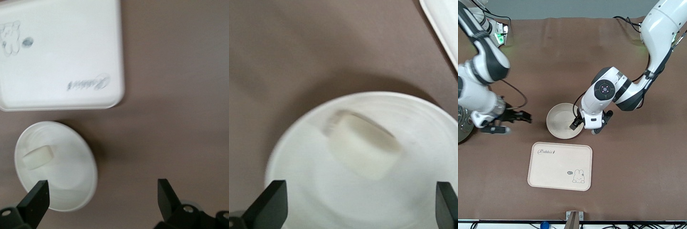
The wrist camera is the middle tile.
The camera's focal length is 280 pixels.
Say whether the arm needs to shift left or right to align with the plate near (433, 164). Use a full sentence.
Measured against the claw, the plate near (433, 164) lies right.
gap between jaw tips and the bun near (362, 146) in cm? A rough figure will do. Use a full sentence.
The bun near (362, 146) lies roughly 9 cm from the fingertips.
What is the forward (approach-axis) distance from the jaw tips to the plate near (433, 164) in cm? A rough figure will do. Use a full sentence.
Along the tool axis, the plate near (433, 164) sits beyond the tool tip by 11 cm.
